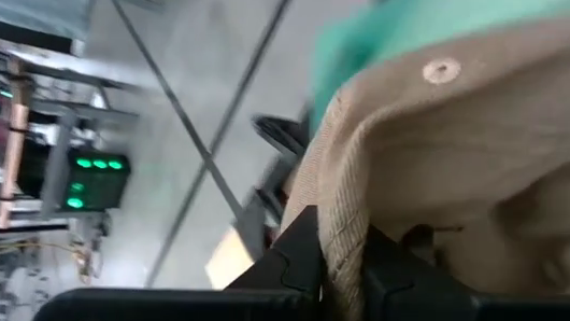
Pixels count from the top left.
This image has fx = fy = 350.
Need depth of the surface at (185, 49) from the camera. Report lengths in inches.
Somewhere near 96.8 inches.
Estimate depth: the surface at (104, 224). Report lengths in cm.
I'd estimate 342.8 centimetres.
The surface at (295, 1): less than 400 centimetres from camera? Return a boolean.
True
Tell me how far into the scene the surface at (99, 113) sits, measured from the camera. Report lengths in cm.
The camera is 285.3 centimetres from the surface at (99, 113).
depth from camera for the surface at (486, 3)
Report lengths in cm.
Roughly 22.6 centimetres.
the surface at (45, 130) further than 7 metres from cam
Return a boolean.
False
